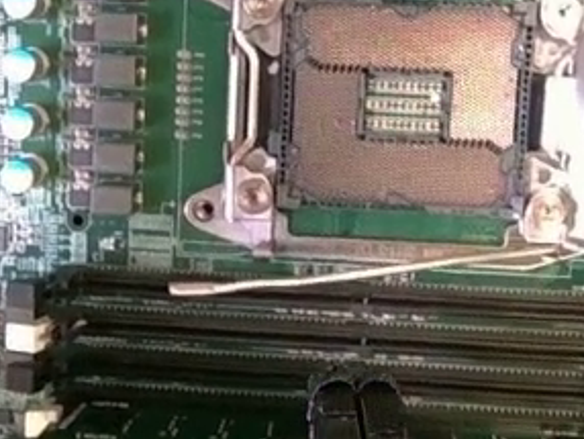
Estimate depth: the open CPU socket at pixel (401, 99). Reply in plain English.
The open CPU socket at pixel (401, 99) has a depth from the camera of 19.1 cm.

Please determine how far apart the open CPU socket at pixel (401, 99) and the spot at (195, 346) are. Reply in plain English.
Going straight from the open CPU socket at pixel (401, 99) to the spot at (195, 346) covers 7.9 cm.

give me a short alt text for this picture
close-up of a green computer motherboard

If you stretched a string from the spot at (113, 115) straight to the spot at (415, 321), how long would it be? Reply in plain English.
From the spot at (113, 115) to the spot at (415, 321) it is 8.8 cm.

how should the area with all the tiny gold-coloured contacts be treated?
don't touch the delicate pins

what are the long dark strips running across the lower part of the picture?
they're memory slots on the board.

